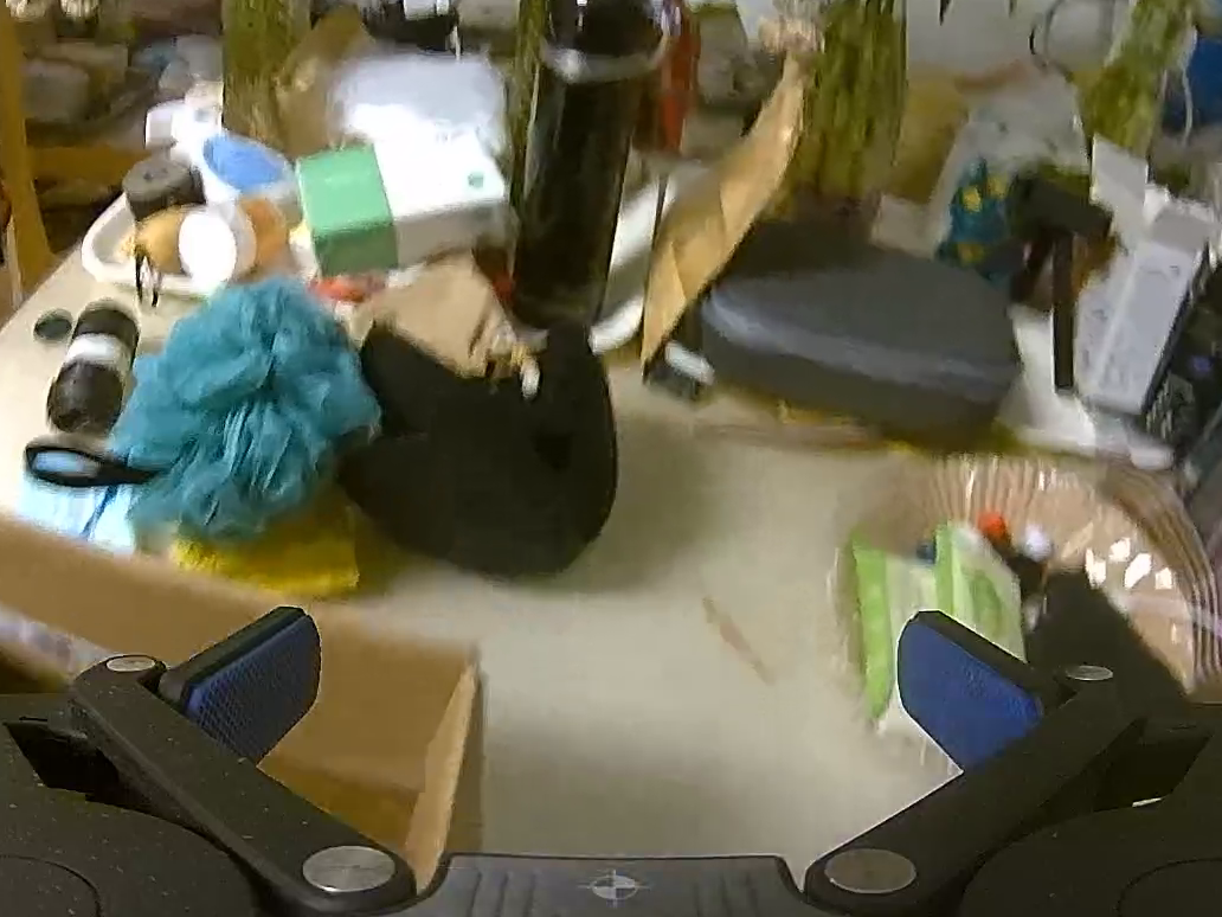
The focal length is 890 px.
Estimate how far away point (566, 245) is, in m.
0.565
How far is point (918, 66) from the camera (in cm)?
105.6
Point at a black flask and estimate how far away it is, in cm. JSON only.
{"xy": [602, 21], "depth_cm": 46.1}
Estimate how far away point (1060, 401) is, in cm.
62.8
